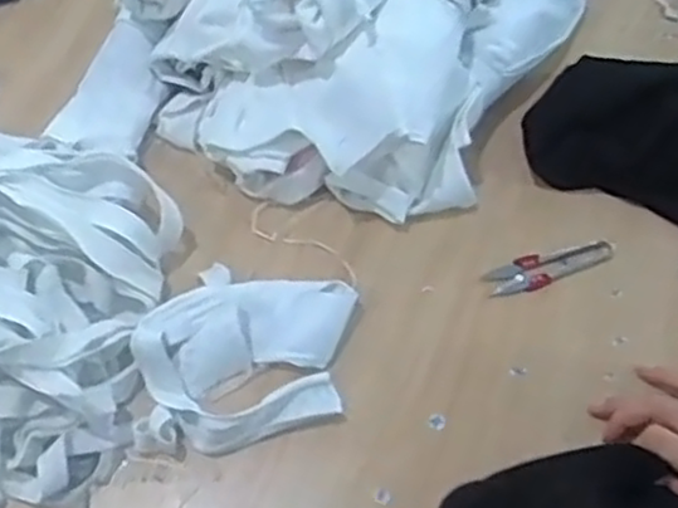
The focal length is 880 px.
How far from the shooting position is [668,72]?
27.84 inches

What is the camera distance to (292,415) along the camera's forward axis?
61.0 cm

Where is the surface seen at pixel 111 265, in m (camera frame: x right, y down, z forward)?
(-0.166, 0.009, 0.634)

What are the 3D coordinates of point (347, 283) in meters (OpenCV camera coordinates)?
(0.007, 0.022, 0.664)

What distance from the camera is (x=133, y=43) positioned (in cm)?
76.6

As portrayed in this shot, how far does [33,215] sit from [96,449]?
0.562 feet

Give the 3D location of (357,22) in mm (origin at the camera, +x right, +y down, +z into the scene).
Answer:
(14, -170, 643)

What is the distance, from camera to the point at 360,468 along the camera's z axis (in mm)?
596

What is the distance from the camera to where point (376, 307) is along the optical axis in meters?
0.66

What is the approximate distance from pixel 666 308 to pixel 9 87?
616 mm

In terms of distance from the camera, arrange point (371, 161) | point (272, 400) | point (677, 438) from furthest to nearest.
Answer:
1. point (371, 161)
2. point (272, 400)
3. point (677, 438)

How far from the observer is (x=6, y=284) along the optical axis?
0.59 metres

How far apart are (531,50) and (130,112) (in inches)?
13.27

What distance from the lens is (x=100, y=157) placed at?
2.170ft

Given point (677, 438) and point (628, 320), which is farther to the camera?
point (628, 320)

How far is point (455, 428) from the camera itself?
61.2 cm

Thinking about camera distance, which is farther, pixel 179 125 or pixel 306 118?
pixel 179 125

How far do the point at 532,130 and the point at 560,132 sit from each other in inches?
0.84

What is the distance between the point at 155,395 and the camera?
62.2 cm

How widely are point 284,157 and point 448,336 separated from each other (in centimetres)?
18.4

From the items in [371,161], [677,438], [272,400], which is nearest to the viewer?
[677,438]

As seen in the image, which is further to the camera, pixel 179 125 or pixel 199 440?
pixel 179 125

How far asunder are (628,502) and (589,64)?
1.146ft
